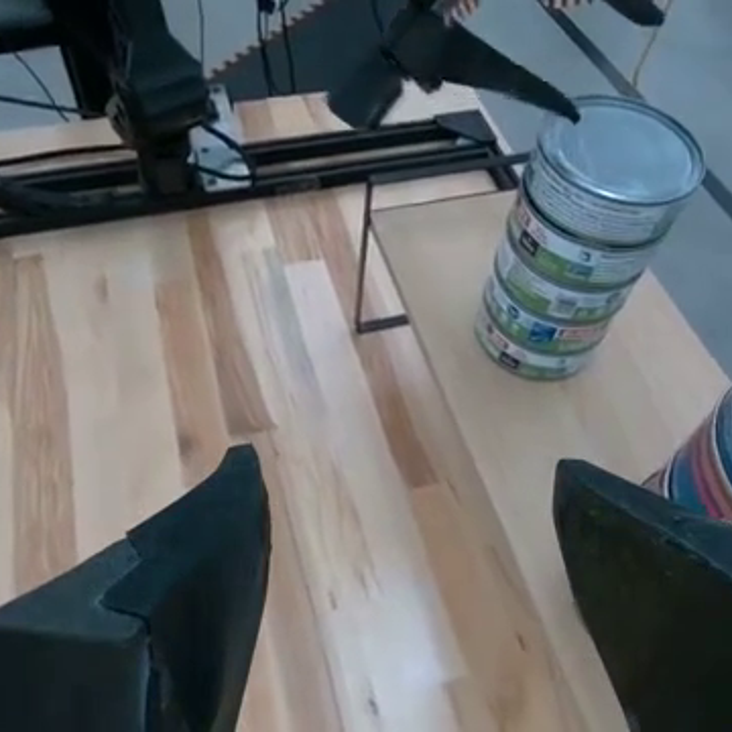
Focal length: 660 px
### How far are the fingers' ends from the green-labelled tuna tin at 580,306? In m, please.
0.298

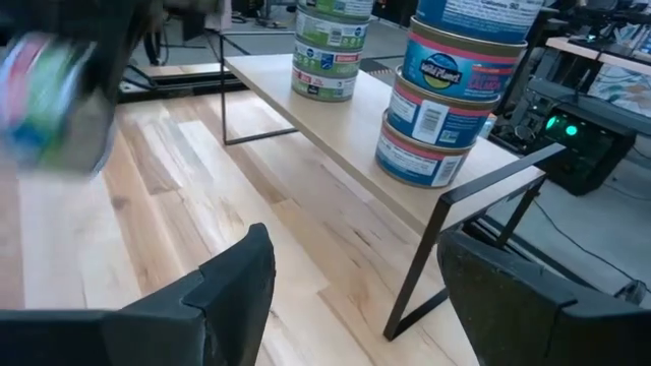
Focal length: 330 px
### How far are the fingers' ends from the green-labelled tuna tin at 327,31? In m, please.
0.314

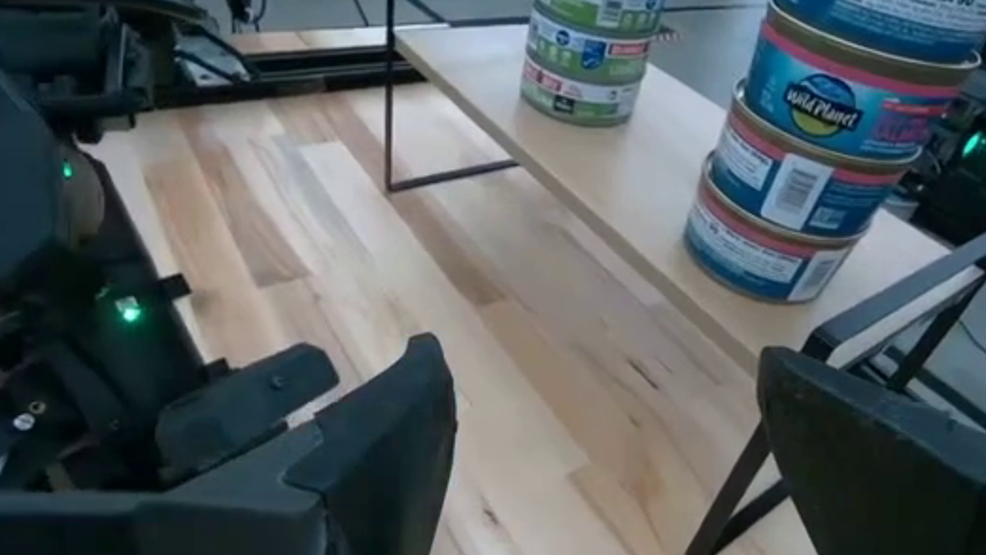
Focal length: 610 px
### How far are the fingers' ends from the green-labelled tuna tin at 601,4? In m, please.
0.309

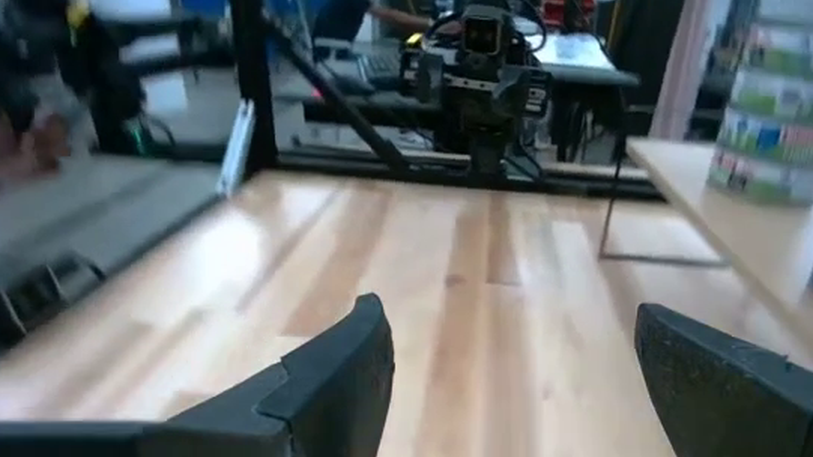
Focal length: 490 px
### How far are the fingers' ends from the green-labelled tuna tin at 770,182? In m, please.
0.345

